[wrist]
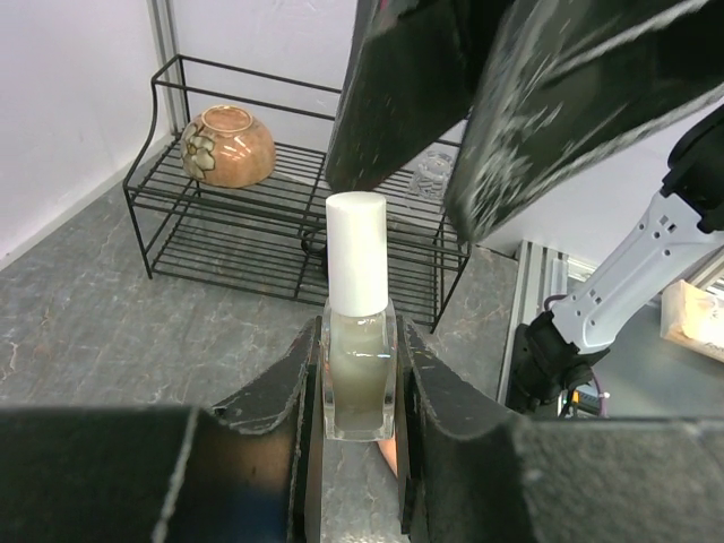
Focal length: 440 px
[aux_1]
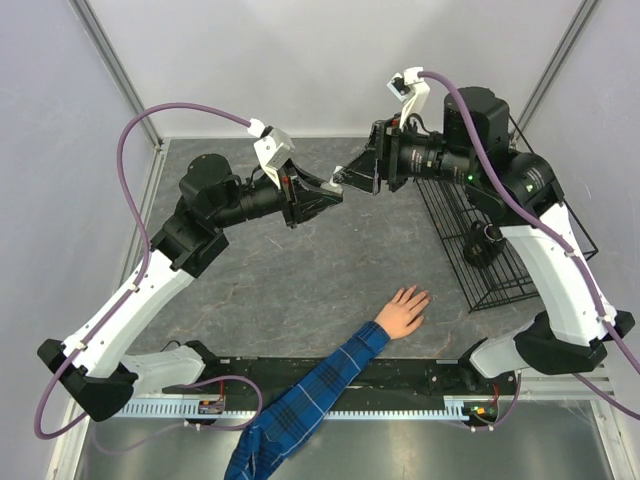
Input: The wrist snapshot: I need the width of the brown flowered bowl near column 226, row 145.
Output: 0.119 m
